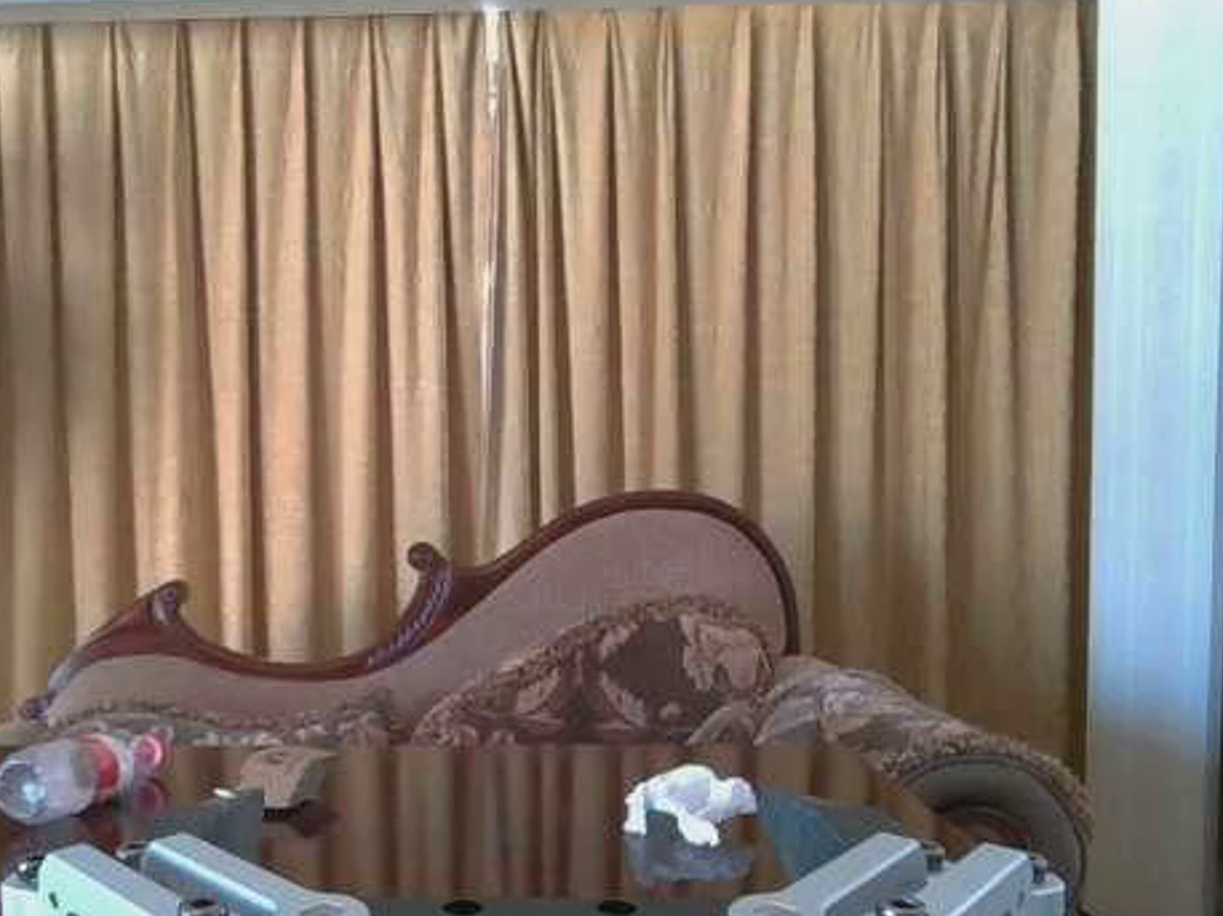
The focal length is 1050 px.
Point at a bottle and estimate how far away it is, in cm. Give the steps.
Pixel: (52, 781)
Edge pixels: (74, 738), (89, 805)
Apparent size = √((89 − 74)² + (805 − 738)²) = 69 px
Actual size ≈ 5.8 cm
Distance = focal length × actual size / apparent size = 1050 × 5.8 / 69 = 88.3 cm
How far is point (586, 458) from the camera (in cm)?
285.0
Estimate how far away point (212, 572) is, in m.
2.875
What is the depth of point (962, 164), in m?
2.782
